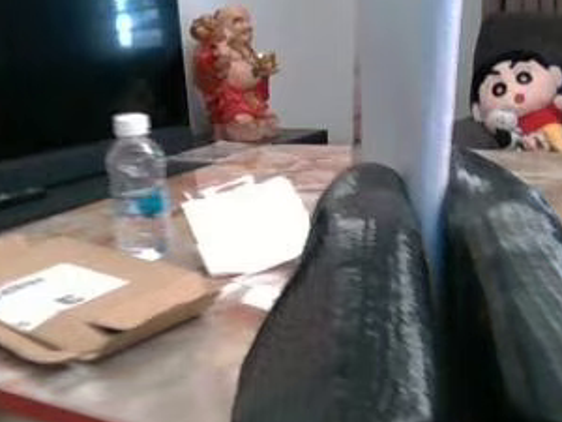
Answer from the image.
1. Kindly provide the distance between point (165,366) and point (531,205). In cm, please.
38.0 cm
2. what depth is point (203,349) at
In cm, please.
45.4 cm
3. Work out how far point (34,244) is from the camera's viewpoint. In cm, please.
66.5 cm
4. How far is point (14,387) from me, looking through this camera, in cm?
42.0 cm
5. between point (199,344) and point (531,205) which is further from camera
point (199,344)
6. How far is point (501,302) from where the picture was taken, in cm?
6.5 cm
